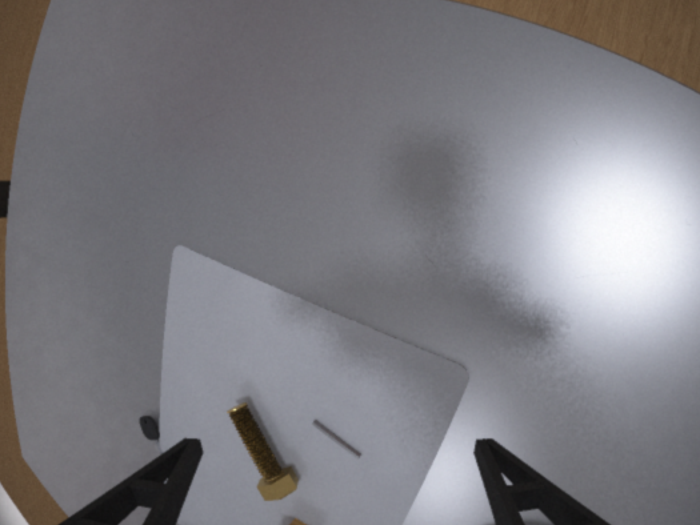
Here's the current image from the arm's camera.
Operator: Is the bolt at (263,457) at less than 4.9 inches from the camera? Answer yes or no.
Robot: no
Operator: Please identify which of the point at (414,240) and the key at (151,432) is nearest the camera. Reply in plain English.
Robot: The closer one is the point at (414,240).
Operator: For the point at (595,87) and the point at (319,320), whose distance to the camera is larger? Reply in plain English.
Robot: Probably the point at (319,320).
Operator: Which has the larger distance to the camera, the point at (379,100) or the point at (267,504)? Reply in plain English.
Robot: The more distant is the point at (267,504).
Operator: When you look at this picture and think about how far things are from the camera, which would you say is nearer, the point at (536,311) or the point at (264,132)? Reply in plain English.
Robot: The point at (536,311) is closer.
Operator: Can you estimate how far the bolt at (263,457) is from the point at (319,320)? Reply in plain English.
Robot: About 4.1 inches apart.
